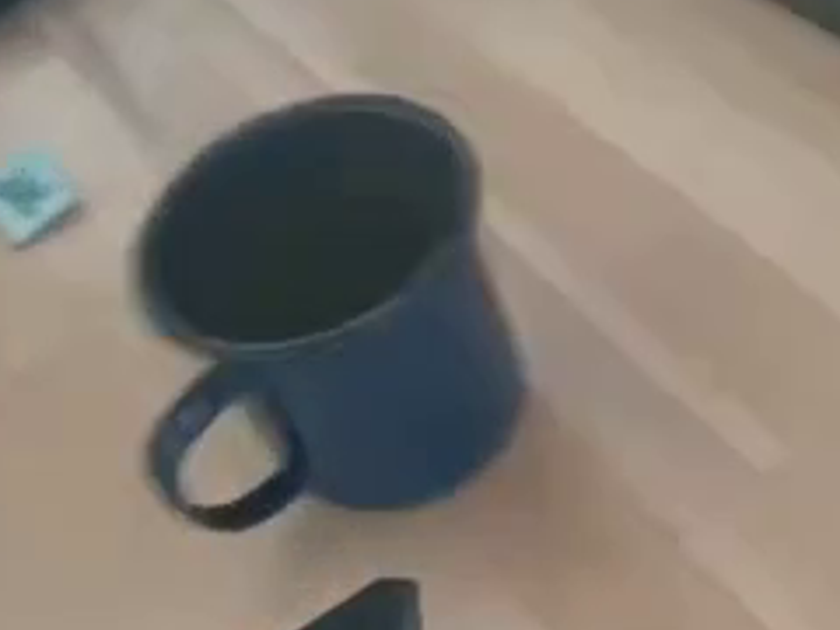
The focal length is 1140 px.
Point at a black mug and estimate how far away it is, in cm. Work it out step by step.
Location: (313, 281)
Endpoints: (291, 106), (347, 504)
Apparent size = √((347 − 291)² + (504 − 106)²) = 402 px
Actual size ≈ 12.5 cm
Depth = focal length × actual size ÷ apparent size = 1140 × 12.5 ÷ 402 = 35.4 cm
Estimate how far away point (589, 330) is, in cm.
39.9
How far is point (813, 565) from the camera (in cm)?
33.1
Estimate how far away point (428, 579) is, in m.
0.353
